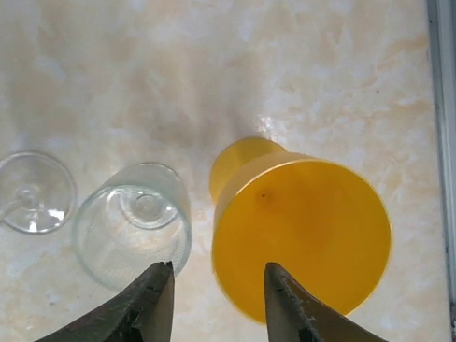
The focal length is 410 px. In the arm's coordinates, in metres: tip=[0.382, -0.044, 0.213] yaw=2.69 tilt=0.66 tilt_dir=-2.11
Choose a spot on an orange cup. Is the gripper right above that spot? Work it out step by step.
Orange cup: at (327, 245)
Going straight down, the gripper lands at: (203, 186)
Error right in the image ≈ 0.063 m
Error up in the image ≈ -0.011 m
Image right, in the arm's axes = (cos(yaw), sin(yaw)) = (cos(2.69), sin(2.69)) = (-0.900, 0.436)
Image up, in the arm's axes = (-sin(yaw), cos(yaw)) = (-0.436, -0.900)
Move = error right × image right + error up × image up = 0.063 × (-0.900, 0.436) + (-0.011) × (-0.436, -0.900) = (-0.052, 0.037) m
New position = tip + move = (0.382, -0.044) + (-0.052, 0.037) = (0.330, -0.007) m
Length of the move = √((-0.052)² + 0.037²) = 0.064 m
Lined up (within 0.02 m)? 0.064 ≥ 0.02, so no
